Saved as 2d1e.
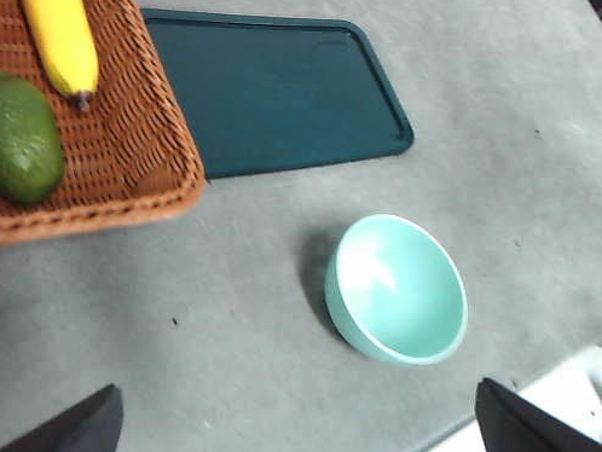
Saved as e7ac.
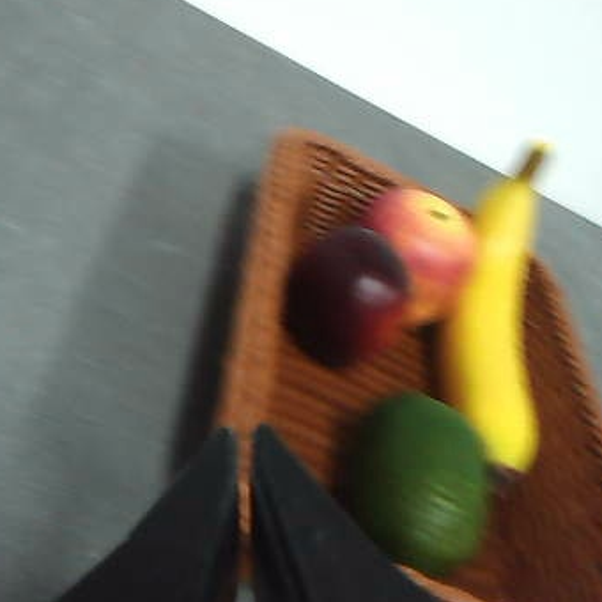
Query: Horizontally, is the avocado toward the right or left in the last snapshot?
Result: right
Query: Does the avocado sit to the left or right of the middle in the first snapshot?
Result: left
